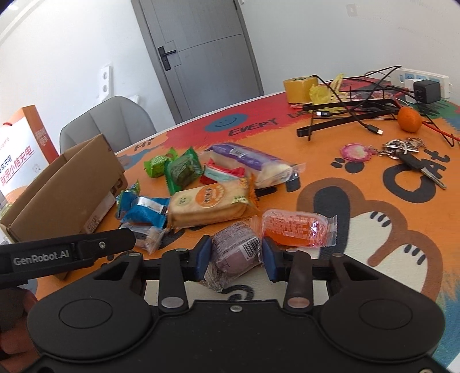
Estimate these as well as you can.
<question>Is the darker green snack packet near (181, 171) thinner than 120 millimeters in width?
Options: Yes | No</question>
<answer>Yes</answer>
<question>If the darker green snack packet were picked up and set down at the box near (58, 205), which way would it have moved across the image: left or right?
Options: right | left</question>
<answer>left</answer>
